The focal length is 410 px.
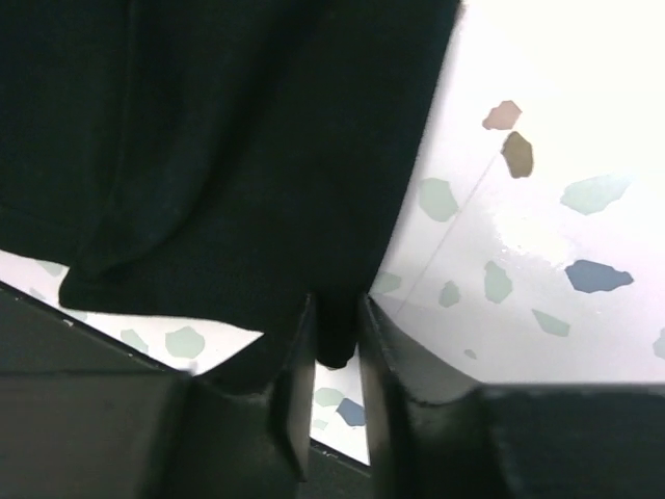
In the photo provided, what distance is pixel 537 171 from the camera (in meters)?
0.12

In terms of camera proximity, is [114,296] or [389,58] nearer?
[389,58]

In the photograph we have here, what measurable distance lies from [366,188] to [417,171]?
1.7cm

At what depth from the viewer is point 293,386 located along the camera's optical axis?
0.07 metres

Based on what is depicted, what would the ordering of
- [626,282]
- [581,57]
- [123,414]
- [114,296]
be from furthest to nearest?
[114,296] > [626,282] > [581,57] > [123,414]

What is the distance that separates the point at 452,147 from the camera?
12.4 cm

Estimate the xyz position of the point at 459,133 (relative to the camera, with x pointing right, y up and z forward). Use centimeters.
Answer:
(3.6, 3.7, 12.2)

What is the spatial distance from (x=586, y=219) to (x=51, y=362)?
0.24 metres

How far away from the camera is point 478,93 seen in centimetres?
11.6

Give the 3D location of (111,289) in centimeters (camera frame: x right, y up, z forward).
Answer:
(-9.5, -1.4, 16.8)

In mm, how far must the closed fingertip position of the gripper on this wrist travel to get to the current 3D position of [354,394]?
46

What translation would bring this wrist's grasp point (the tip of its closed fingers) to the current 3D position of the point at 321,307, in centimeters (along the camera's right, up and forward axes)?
(-0.6, -0.1, 0.3)

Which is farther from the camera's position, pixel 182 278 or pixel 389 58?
pixel 182 278

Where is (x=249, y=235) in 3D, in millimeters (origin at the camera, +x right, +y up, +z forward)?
(-33, 7, 147)

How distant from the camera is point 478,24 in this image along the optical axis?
0.360 ft

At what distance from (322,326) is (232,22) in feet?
0.34

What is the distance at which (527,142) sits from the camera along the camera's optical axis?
0.12 meters

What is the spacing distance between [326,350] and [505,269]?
73 mm

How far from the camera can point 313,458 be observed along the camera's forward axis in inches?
7.38

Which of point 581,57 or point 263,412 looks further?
point 581,57

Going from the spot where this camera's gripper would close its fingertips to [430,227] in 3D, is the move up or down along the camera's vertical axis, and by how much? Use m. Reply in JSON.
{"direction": "up", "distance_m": 0.027}

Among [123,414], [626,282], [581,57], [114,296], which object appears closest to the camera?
[123,414]

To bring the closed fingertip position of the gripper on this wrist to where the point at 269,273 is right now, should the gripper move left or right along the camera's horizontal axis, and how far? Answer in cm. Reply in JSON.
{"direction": "left", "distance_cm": 2.5}

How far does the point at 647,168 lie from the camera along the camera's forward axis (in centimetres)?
11.5

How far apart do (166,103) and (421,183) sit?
0.286ft

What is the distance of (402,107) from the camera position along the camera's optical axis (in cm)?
12.0

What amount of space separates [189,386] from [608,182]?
0.13 metres
